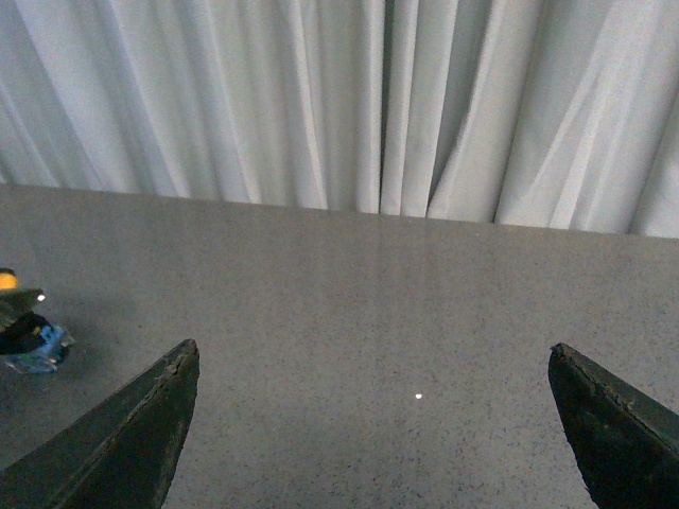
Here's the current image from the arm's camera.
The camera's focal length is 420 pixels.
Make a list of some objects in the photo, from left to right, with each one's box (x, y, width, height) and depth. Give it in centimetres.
1. white curtain: [0, 0, 679, 236], 50.6 cm
2. blue plastic object: [5, 326, 69, 48], 38.3 cm

